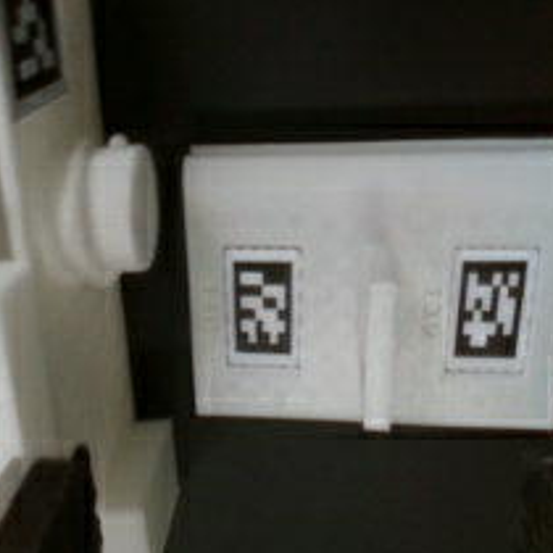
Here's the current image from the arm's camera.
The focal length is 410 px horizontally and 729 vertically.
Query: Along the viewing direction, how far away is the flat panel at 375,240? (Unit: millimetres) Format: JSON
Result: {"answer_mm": 133}
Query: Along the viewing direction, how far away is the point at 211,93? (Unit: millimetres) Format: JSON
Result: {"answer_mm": 139}
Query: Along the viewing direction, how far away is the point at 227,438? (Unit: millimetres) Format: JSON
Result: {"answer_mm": 170}
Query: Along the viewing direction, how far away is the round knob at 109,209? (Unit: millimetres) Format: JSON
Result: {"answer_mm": 110}
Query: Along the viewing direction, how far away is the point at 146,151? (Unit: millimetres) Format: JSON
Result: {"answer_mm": 119}
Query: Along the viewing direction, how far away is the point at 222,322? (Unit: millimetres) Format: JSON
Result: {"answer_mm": 145}
